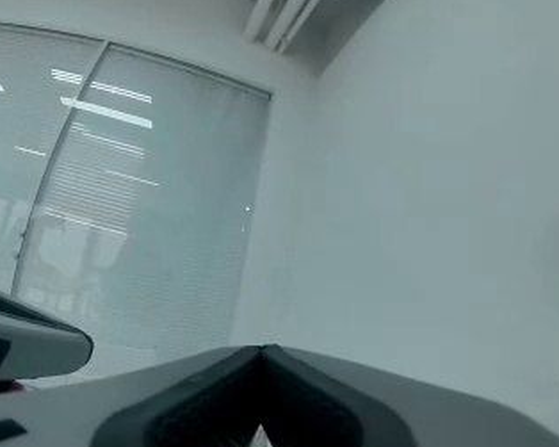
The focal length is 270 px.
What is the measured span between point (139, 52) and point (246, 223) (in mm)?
1200

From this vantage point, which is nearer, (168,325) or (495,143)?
(495,143)

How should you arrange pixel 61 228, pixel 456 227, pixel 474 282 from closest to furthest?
pixel 474 282 < pixel 456 227 < pixel 61 228

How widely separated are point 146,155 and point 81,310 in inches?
32.73

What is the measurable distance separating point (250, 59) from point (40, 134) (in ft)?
4.311

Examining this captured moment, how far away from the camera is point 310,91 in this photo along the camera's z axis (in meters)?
1.709

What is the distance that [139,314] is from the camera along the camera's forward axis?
1.160 m

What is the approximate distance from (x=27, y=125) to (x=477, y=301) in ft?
6.382

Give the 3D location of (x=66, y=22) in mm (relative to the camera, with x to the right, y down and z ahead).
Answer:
(-1295, -1231, 1121)

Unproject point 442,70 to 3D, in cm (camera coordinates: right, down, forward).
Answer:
(53.8, -49.6, 73.4)

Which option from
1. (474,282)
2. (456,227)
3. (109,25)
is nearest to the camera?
(474,282)

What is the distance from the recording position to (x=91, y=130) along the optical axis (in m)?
1.166

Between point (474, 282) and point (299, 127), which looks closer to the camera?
point (474, 282)

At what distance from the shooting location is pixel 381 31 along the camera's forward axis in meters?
1.086

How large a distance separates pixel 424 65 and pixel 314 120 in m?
0.861

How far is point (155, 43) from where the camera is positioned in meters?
1.336

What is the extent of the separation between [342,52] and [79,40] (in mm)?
1594

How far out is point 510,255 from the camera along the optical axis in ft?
1.582

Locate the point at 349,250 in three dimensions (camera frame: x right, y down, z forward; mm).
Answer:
(273, 104, 1026)

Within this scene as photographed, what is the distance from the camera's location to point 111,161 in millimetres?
1195

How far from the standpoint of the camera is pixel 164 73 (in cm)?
135.4

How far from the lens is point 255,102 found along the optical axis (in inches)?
61.54

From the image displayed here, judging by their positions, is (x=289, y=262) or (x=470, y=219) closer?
(x=470, y=219)
